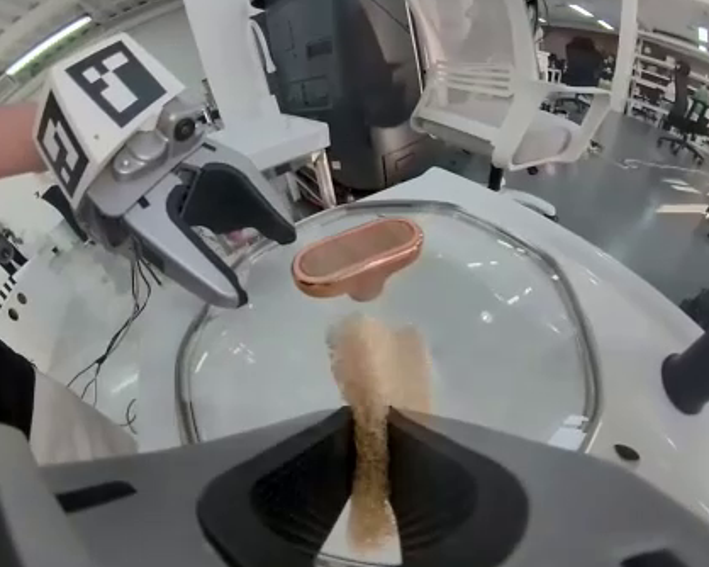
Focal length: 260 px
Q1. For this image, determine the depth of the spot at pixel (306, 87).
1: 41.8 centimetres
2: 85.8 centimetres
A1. 2

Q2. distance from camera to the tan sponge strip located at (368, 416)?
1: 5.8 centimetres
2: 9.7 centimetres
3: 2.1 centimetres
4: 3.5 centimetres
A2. 2

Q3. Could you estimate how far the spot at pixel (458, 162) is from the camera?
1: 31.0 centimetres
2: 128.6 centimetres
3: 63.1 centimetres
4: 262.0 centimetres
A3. 2

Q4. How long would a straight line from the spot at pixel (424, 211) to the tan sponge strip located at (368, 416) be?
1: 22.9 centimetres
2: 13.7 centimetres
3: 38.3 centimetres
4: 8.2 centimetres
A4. 1

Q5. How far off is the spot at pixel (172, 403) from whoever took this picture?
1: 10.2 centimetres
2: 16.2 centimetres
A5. 2

